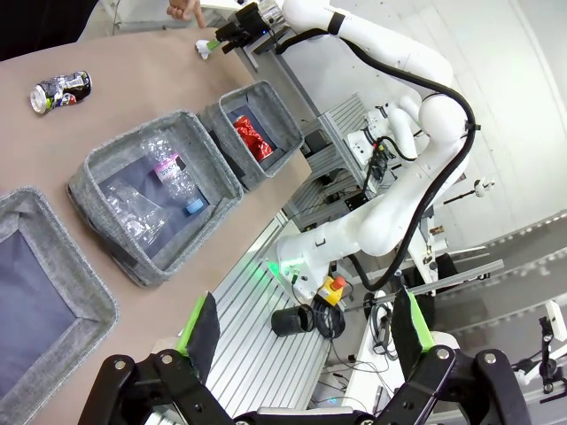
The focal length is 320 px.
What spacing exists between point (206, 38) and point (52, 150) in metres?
0.652

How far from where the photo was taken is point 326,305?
1079 mm

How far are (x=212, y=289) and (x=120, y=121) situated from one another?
0.376m

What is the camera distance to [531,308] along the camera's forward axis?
7.794ft

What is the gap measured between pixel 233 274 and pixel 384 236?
0.410 meters

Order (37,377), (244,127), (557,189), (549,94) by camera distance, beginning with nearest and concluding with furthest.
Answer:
(37,377) < (244,127) < (549,94) < (557,189)

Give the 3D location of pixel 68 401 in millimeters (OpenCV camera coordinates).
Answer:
(-304, 255, 317)

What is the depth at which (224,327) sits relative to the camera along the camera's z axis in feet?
2.497

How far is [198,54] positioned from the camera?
0.815m

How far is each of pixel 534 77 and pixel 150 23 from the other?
3.609 meters

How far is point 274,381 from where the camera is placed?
814mm

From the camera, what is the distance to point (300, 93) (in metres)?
3.585

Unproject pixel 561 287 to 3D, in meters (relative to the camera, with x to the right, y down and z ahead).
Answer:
(2.678, 0.678, 2.263)

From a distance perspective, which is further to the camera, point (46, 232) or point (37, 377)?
point (46, 232)

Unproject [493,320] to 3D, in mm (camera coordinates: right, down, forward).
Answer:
(2028, 1017, 2608)

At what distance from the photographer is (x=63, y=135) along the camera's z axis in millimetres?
445

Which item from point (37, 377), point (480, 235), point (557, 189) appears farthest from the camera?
point (480, 235)

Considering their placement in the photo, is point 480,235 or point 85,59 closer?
point 85,59

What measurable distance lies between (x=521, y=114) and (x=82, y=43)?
3.702 metres

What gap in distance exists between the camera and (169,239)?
556mm

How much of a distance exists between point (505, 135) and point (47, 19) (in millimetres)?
3776

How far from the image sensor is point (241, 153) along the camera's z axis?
0.707 metres

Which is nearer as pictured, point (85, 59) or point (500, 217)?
point (85, 59)
